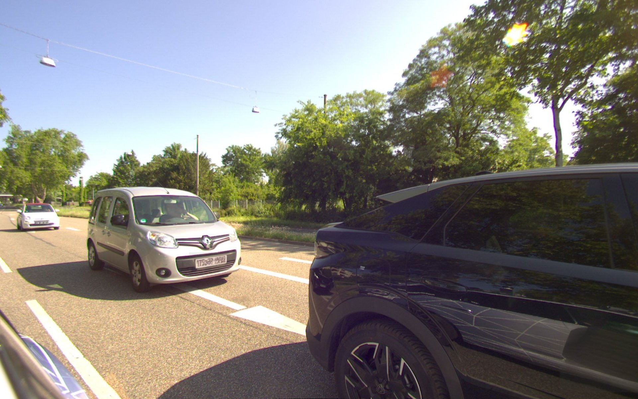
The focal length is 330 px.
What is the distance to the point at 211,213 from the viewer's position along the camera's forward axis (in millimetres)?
6884

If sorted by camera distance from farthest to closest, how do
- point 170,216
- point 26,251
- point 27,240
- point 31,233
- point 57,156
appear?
point 57,156, point 31,233, point 27,240, point 26,251, point 170,216

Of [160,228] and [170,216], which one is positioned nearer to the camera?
[160,228]

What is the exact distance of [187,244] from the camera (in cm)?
533

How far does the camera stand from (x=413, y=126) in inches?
706

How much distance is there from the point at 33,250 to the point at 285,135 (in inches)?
703

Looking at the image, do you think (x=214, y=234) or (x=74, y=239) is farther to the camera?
(x=74, y=239)

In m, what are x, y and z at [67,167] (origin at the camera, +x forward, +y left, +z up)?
(77.00, 57.31, 6.93)

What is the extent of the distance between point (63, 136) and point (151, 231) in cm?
9103

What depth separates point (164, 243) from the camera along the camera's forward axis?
543 cm

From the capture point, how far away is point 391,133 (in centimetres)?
2087

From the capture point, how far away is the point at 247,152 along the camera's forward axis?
64179 millimetres

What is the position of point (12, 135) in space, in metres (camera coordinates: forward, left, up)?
(71.09, 64.63, 13.05)

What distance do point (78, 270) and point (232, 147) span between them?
2312 inches

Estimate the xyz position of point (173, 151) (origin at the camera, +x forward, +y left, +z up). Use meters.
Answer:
(56.88, 24.01, 7.75)

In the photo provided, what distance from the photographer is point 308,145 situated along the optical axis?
21172 millimetres

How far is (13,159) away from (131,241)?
299 feet

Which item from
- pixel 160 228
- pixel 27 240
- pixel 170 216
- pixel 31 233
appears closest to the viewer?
pixel 160 228

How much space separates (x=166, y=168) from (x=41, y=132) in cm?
4504

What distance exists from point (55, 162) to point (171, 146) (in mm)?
34933

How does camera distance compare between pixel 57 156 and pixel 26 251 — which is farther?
pixel 57 156

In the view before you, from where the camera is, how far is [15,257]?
914 cm

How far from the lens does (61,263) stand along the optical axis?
8.21m
